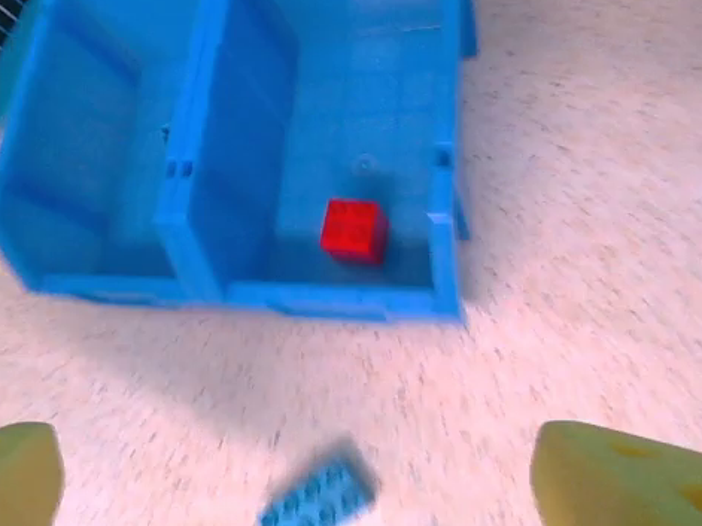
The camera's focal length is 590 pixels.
**Robot, how far up or down in your own frame do you need to shift to line up with the blue brick at (x=333, y=495)? (in millimeters) No need to be exact.**
down by 212 mm

**how far left or right do the fingers have to go to be in line with the red lego
(in millimeters) No need to be exact.**
right by 39 mm

**The blue brick at (x=333, y=495): left or right of the hand?**
right

